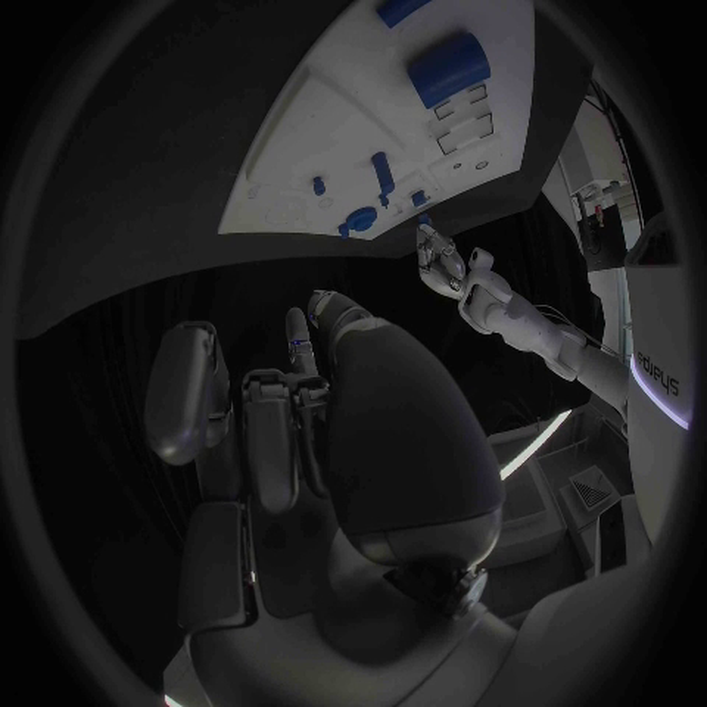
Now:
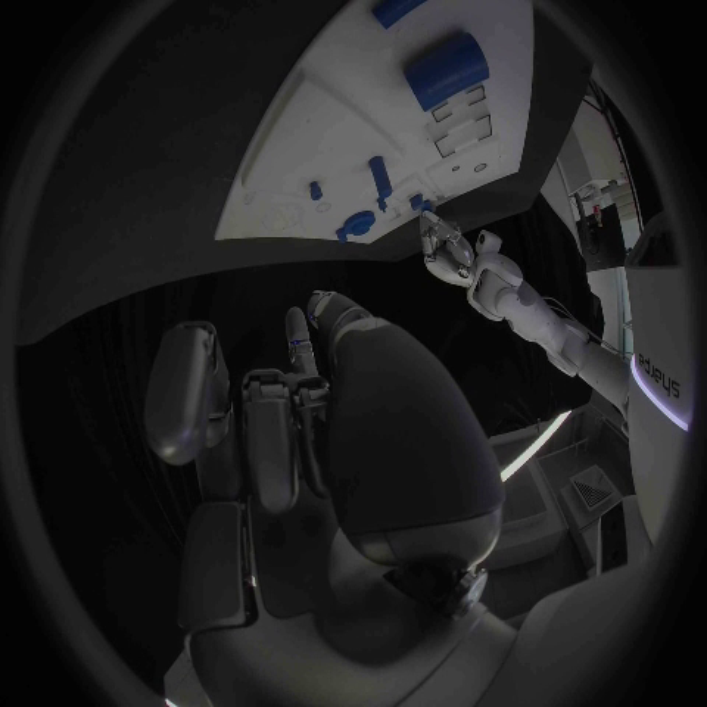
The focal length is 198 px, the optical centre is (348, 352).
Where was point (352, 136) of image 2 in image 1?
[356, 132]
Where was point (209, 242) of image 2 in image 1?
[212, 235]
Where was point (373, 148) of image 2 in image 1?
[376, 144]
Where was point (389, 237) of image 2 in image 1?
[391, 234]
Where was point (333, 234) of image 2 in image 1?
[335, 230]
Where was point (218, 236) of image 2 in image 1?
[221, 230]
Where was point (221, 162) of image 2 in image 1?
[226, 156]
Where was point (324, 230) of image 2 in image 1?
[327, 225]
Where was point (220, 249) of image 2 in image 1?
[222, 243]
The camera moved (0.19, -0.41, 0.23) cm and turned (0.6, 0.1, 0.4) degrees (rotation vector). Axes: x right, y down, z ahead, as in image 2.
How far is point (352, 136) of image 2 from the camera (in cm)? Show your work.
Match in image 1: (356, 132)
Lens distortion: too large to triangulate
Estimated depth ≈ 13.8 cm
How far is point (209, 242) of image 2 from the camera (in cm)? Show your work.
Match in image 1: (212, 235)
Lens distortion: too large to triangulate
Estimated depth ≈ 22.5 cm
